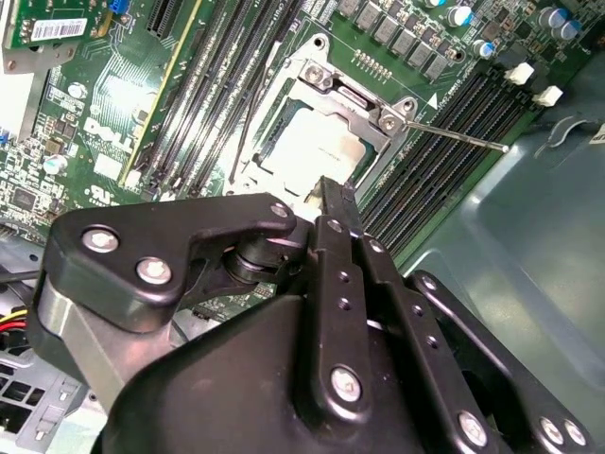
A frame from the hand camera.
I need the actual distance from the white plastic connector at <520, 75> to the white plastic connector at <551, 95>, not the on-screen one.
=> 0.8 in.
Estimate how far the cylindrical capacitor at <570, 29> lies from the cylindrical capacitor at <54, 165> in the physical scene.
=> 10.4 in.
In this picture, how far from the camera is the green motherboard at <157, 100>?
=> 6.3 in.
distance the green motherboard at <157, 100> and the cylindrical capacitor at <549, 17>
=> 7.1 in.
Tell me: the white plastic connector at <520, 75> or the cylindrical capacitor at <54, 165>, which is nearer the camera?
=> The white plastic connector.
